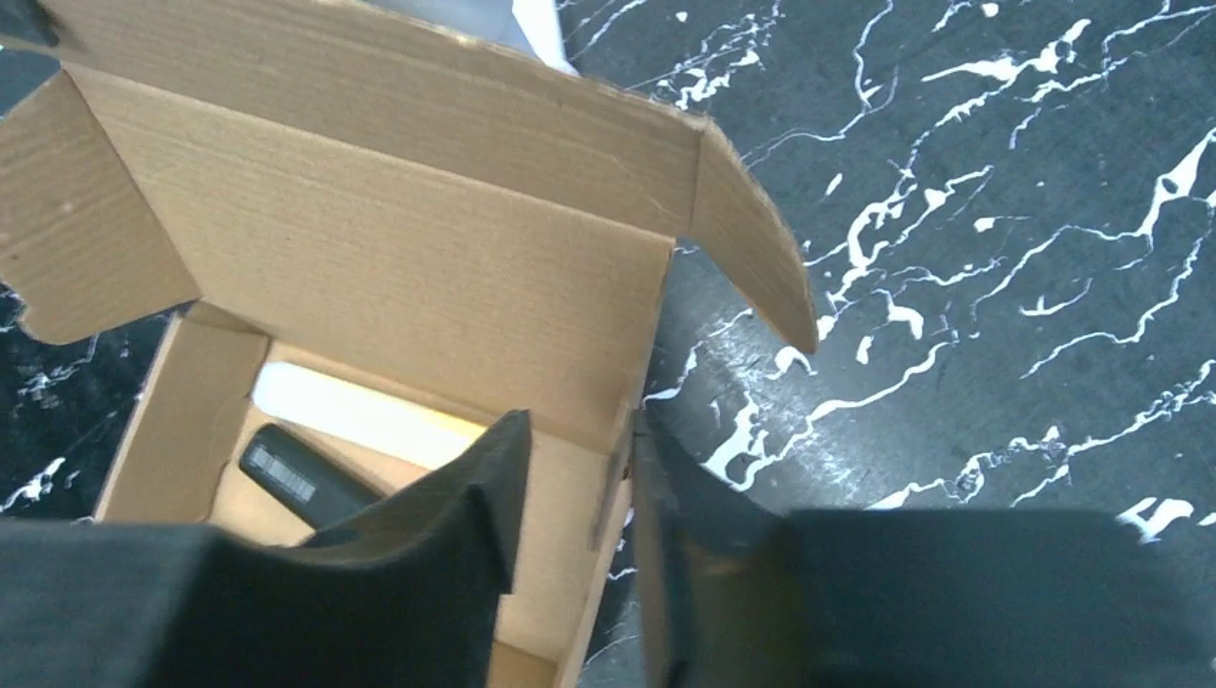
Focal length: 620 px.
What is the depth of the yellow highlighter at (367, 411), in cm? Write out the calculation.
True size ≈ 2.3 cm
Edge pixels: (357, 443), (375, 390)
Size in pixels = √((375 - 357)² + (443 - 390)²) = 56 px
Depth = focal length · true size / size in pixels = 620 · 2.3 / 56 = 25.5 cm
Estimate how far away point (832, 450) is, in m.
0.244
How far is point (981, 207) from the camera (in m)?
0.244
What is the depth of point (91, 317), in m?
0.198
